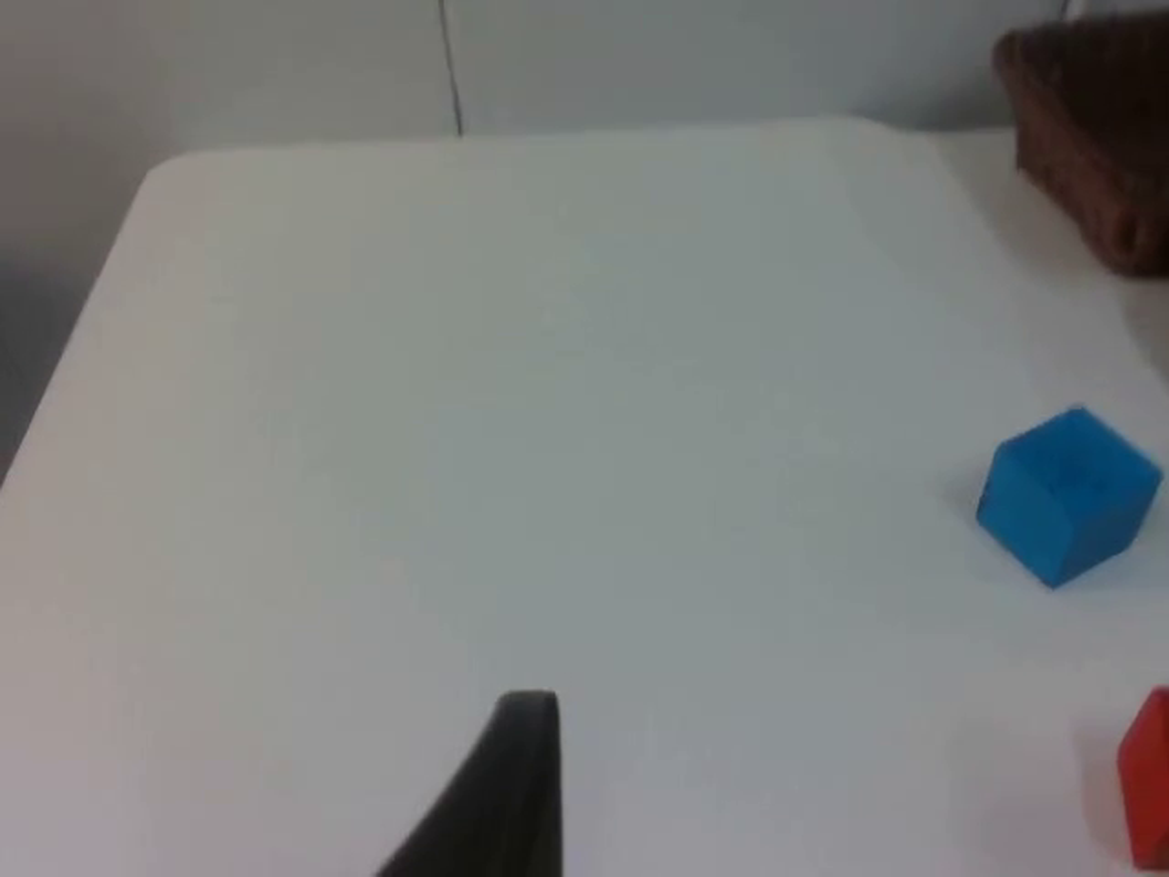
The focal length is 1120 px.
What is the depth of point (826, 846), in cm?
42.9
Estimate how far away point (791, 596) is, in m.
0.51
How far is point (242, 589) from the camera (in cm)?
52.4
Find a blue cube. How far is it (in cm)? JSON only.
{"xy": [1069, 496], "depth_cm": 47.6}
